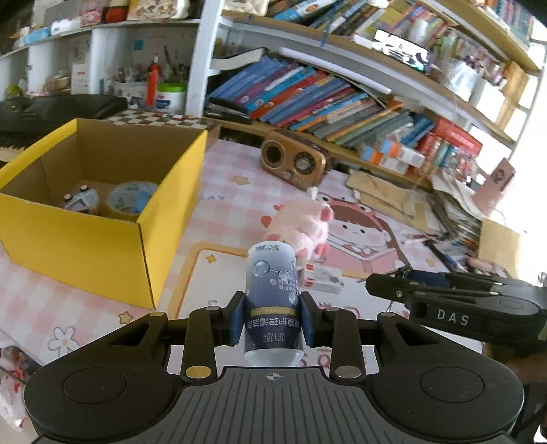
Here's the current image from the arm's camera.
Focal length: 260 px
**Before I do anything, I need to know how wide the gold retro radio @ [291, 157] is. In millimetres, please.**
Something like 89 mm.

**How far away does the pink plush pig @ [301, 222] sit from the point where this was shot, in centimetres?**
Estimated at 29.4 cm.

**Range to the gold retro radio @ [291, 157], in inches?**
I'd say 18.3 in.

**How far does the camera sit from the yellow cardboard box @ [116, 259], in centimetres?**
Maybe 18.1 cm.

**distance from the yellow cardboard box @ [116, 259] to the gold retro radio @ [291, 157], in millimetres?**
It's about 365 mm.

